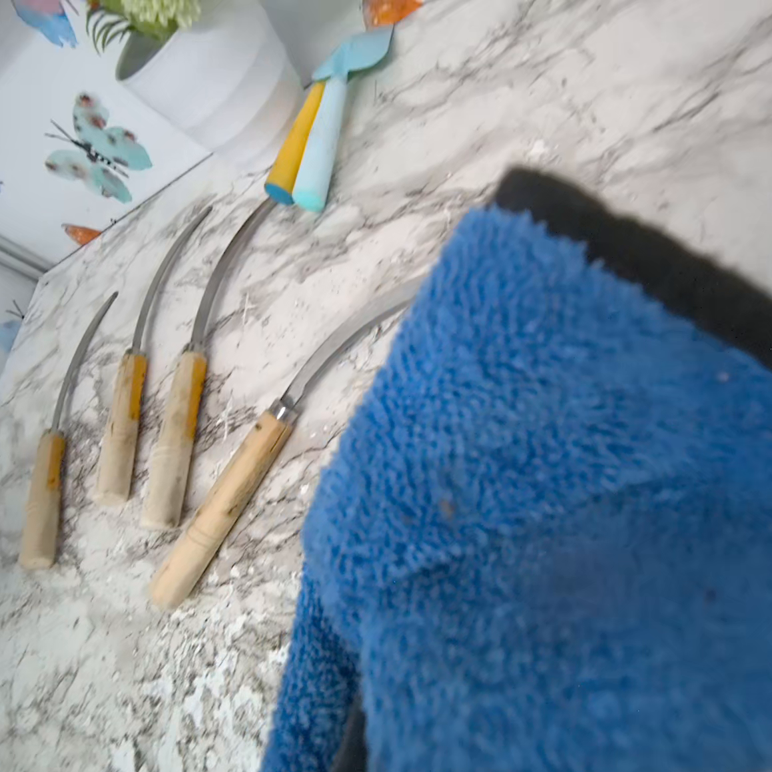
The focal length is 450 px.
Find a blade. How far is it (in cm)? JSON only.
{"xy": [393, 298], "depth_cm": 27.4}
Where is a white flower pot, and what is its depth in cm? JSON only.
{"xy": [216, 78], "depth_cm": 33.7}
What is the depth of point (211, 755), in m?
0.236
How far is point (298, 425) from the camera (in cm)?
28.6
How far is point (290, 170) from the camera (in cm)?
35.6
